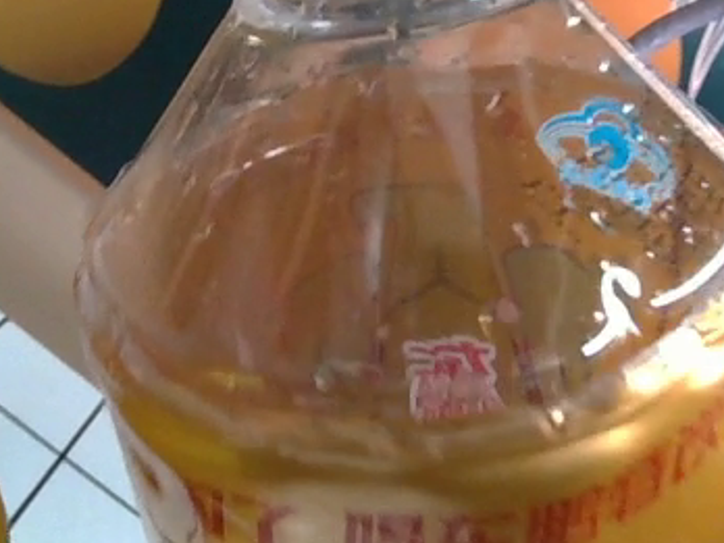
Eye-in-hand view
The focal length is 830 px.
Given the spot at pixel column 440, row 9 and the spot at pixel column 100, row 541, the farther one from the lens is the spot at pixel column 100, row 541.
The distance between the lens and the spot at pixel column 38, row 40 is 65.3 centimeters.
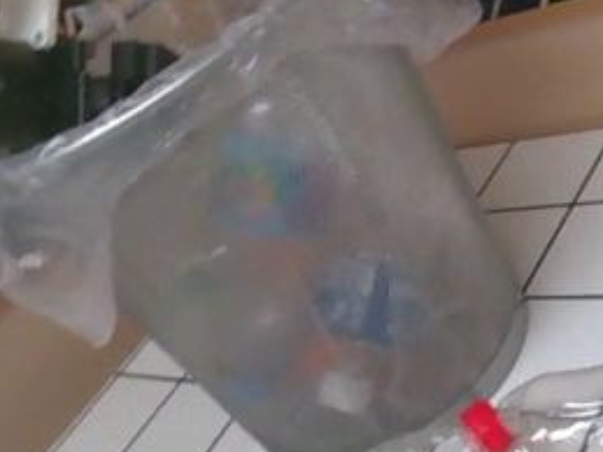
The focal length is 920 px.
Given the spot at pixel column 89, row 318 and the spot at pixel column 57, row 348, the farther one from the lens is the spot at pixel column 57, row 348.
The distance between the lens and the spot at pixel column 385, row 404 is 54.0 centimeters.
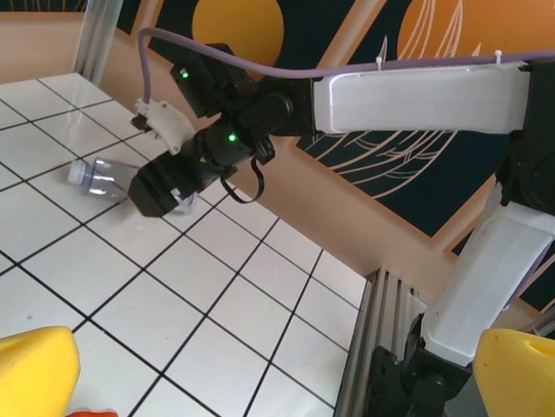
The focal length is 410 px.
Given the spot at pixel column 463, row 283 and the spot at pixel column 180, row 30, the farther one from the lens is the spot at pixel column 180, row 30.
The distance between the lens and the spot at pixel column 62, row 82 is 73.8 centimeters.
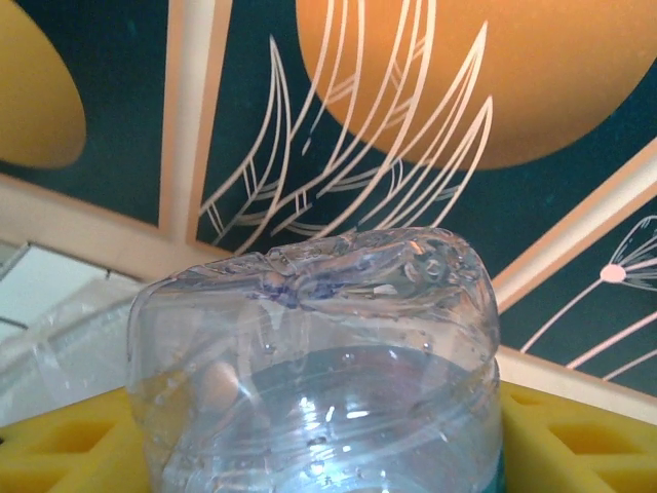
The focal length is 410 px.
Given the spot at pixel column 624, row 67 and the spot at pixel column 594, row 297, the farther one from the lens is the spot at pixel column 594, row 297.
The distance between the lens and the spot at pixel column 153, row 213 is 42.8 centimeters.
